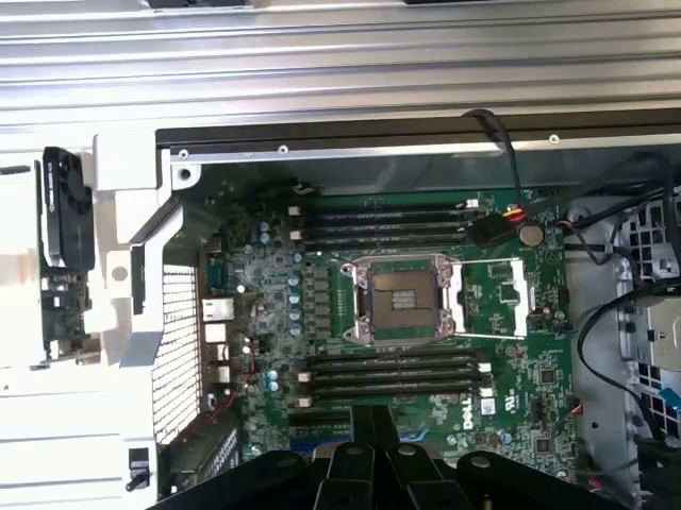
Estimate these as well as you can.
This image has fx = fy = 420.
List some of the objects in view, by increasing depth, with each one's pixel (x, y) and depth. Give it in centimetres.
1. black cable: [490, 121], 20.9 cm
2. black cable connector: [492, 230], 22.7 cm
3. black cable: [662, 160], 24.3 cm
4. black blower fan: [69, 235], 31.1 cm
5. black cable: [654, 192], 33.9 cm
6. black memory slot: [315, 418], 35.2 cm
7. black memory slot: [465, 385], 35.4 cm
8. black memory slot: [343, 380], 35.5 cm
9. black memory slot: [403, 364], 35.6 cm
10. black memory slot: [365, 354], 35.7 cm
11. metal CPU socket: [400, 300], 35.9 cm
12. green motherboard: [341, 302], 35.9 cm
13. black memory slot: [366, 220], 36.0 cm
14. black memory slot: [377, 232], 36.0 cm
15. black memory slot: [449, 241], 36.1 cm
16. black memory slot: [377, 208], 36.1 cm
17. black cable: [624, 253], 36.7 cm

